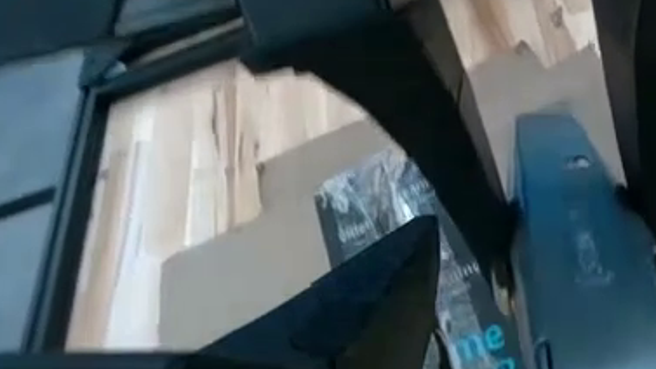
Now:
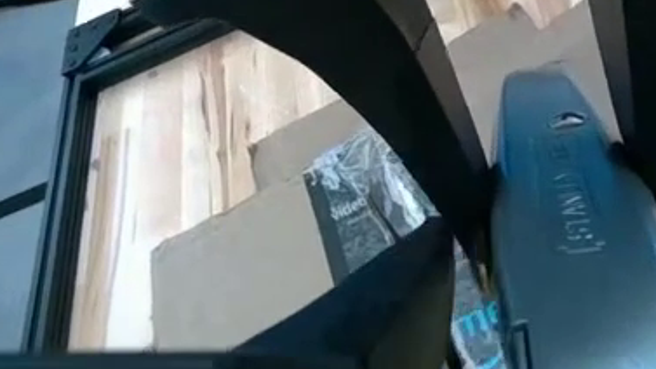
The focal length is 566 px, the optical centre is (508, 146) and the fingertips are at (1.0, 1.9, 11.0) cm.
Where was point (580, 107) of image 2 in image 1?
[588, 151]
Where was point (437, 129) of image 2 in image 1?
[466, 167]
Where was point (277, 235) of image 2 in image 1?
[285, 253]
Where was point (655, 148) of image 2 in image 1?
out of view
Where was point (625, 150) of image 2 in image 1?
[630, 194]
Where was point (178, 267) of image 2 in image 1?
[186, 280]
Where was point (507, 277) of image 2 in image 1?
[524, 301]
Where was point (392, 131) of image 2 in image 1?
[429, 167]
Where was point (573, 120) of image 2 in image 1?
[582, 163]
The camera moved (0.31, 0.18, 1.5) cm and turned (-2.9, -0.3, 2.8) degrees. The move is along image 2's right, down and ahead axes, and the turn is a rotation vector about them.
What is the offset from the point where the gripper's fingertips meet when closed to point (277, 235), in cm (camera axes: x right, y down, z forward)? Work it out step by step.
Same point in image 1: (285, 253)
Lens distortion: small
With the camera's turn undone = (285, 253) rotated by (2.9, 0.3, -2.8) degrees = (295, 234)
Disparity in x = 295 - 277 = 18 px
Pixels from centre = 295 - 508 = -213 px
Depth = (focal length * move right - pixels from centre * move ahead) / disparity = (566 * 0.31 - (-213) * 1.5) / 18 = (175.46 - (-319.5)) / 18 = 494.96 / 18 = 27.5 cm
Right of the camera = (x - centre x) * depth / focal length = (277 - 508) * 27.5 / 566 = -11.2 cm
Down from the camera = (y - centre y) * depth / focal length = (235 - 146) * 27.5 / 566 = 4.3 cm
From the fingertips = (right, down, depth) - fingertips = (-11.2, 4.3, 27.5) - (1.0, 1.9, 11.0) = (-12.2, 2.4, 16.5) cm
Would closing now pinch that exact spot? no
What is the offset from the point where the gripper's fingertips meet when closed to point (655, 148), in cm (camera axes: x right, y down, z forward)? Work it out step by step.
Same point in image 1: out of view, so can't triangulate
Depth by eye ~ 10.3 cm
Right of the camera = (x - centre x) * depth / focal length = (655 - 508) * 10.3 / 566 = 2.7 cm
Down from the camera = (y - centre y) * depth / focal length = (148 - 146) * 10.3 / 566 = 0.0 cm
From the fingertips = (right, down, depth) - fingertips = (2.7, 0.0, 10.3) - (1.0, 1.9, 11.0) = (1.7, -1.9, -0.7) cm
Would closing now pinch that exact spot? no
